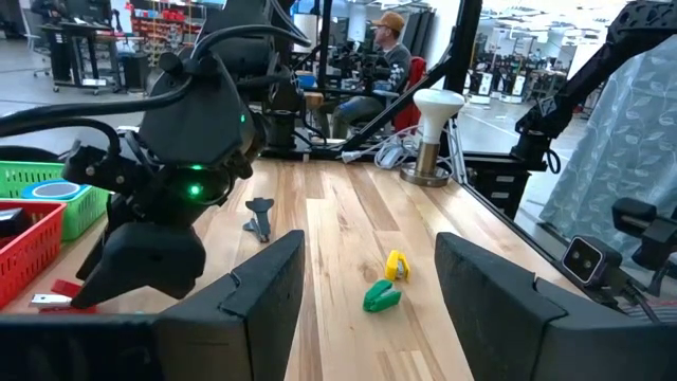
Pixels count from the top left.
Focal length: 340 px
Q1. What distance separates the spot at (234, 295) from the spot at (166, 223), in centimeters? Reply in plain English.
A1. The distance of the spot at (234, 295) from the spot at (166, 223) is about 22.2 cm.

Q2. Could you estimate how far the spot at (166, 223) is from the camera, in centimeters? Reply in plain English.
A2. From where the picture was taken, the spot at (166, 223) is about 25.8 cm away.

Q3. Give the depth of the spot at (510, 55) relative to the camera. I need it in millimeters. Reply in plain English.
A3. The distance from the camera to the spot at (510, 55) is 3705 mm.

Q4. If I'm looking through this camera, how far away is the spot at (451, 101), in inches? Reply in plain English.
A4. The distance between the lens and the spot at (451, 101) is 26.3 in.

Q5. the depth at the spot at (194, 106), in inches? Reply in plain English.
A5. The camera is separated from the spot at (194, 106) by 8.6 in.

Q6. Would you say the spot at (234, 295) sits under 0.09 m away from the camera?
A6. Yes

